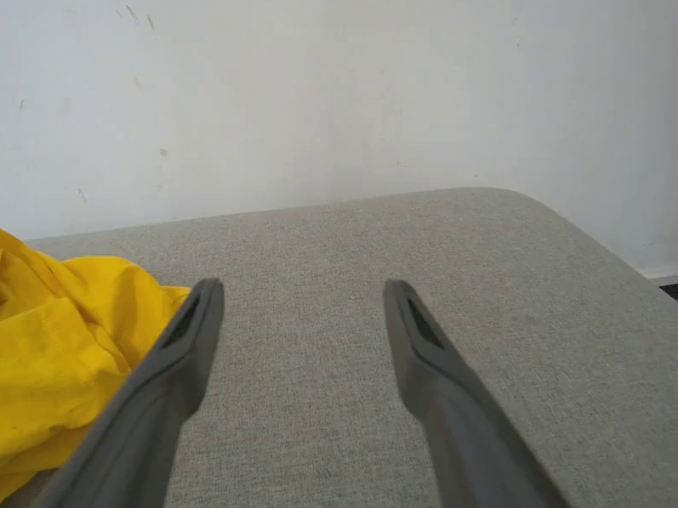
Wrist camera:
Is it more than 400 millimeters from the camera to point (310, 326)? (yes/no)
No
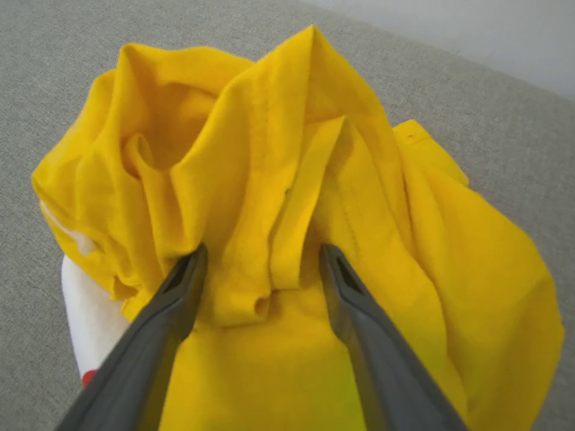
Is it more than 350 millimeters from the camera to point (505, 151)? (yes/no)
No
